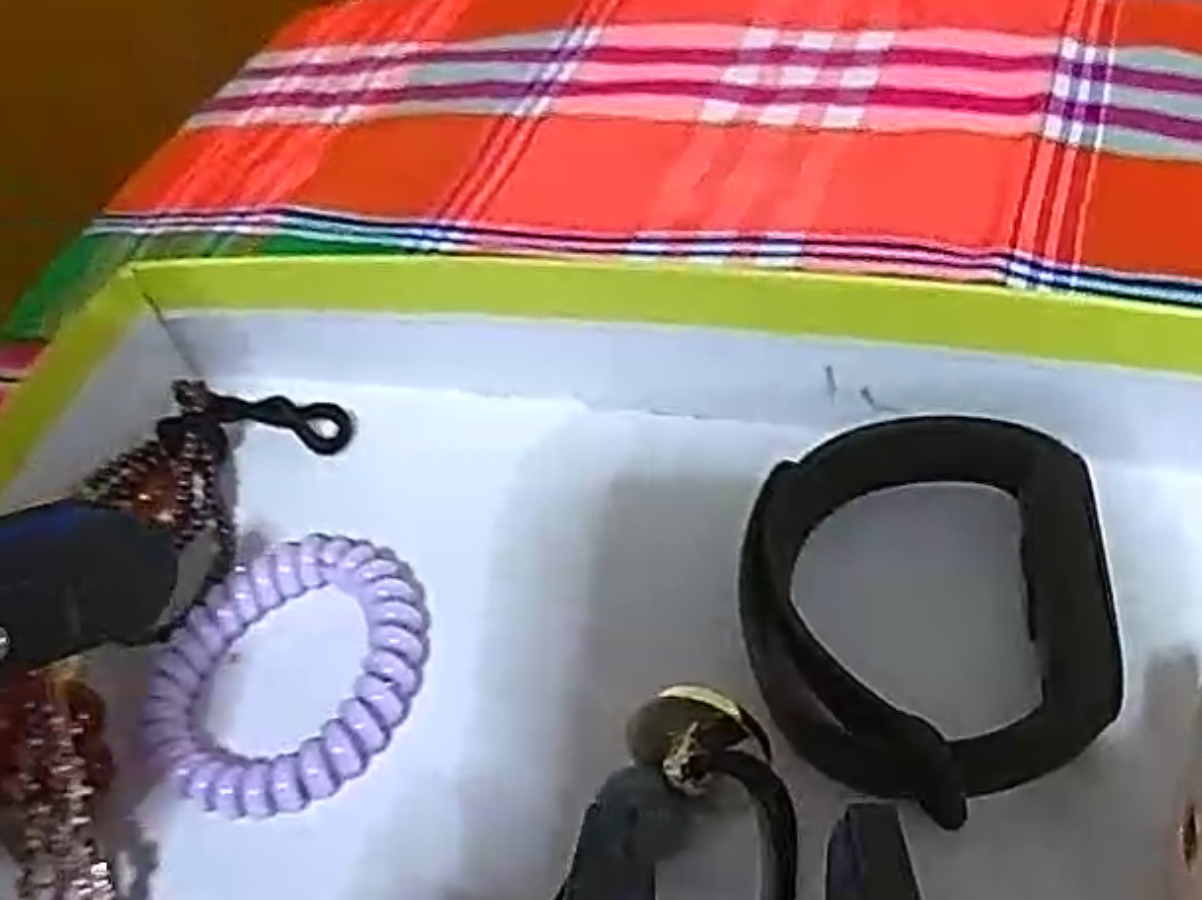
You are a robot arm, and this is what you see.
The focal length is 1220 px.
I need the width of the black wristband at (853, 735). Tell me briefly.
=> From the image, the width of the black wristband at (853, 735) is estimated at 5 centimetres.
